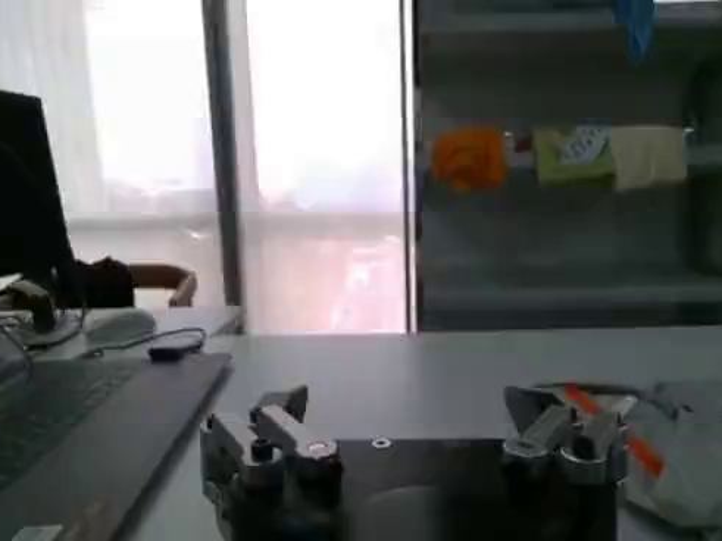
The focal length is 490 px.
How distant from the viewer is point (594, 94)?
1557mm

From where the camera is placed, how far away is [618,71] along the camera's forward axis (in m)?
1.536

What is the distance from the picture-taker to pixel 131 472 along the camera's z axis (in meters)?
0.376

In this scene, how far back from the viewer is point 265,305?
1943 mm

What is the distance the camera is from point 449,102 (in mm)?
1588

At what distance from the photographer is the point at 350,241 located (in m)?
1.862

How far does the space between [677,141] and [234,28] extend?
1.511m

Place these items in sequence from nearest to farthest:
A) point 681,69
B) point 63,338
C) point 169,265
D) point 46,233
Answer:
point 63,338, point 46,233, point 681,69, point 169,265

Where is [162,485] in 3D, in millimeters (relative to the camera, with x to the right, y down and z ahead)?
(-153, 167, 376)

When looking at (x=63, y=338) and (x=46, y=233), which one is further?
(x=46, y=233)

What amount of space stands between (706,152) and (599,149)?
0.283m

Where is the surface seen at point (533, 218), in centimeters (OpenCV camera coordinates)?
(57.4, -17.3, 159.9)

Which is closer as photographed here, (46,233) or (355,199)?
(46,233)

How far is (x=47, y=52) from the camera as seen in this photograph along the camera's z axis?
6.156ft

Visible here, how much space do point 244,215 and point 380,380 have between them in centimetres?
145.6

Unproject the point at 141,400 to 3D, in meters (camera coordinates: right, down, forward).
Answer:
(-0.228, 0.136, 0.510)

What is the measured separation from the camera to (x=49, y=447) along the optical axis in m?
0.417

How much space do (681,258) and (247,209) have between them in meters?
1.559

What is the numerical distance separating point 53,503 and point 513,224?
1492 millimetres

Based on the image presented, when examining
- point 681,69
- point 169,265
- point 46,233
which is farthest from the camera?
point 169,265

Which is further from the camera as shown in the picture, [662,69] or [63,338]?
[662,69]

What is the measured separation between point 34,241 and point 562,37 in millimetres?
1314

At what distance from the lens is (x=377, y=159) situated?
1.799m
